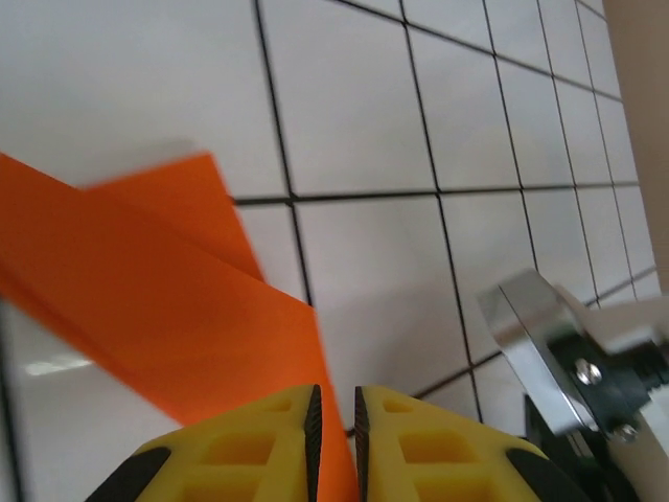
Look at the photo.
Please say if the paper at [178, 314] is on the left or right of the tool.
It's left for the paper at [178, 314].
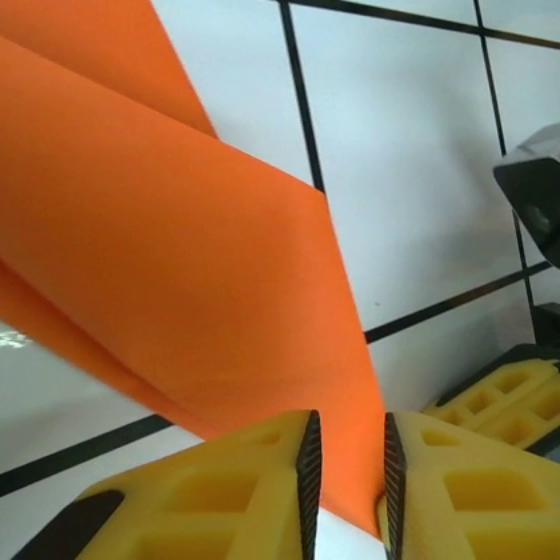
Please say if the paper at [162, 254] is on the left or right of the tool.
It's left for the paper at [162, 254].
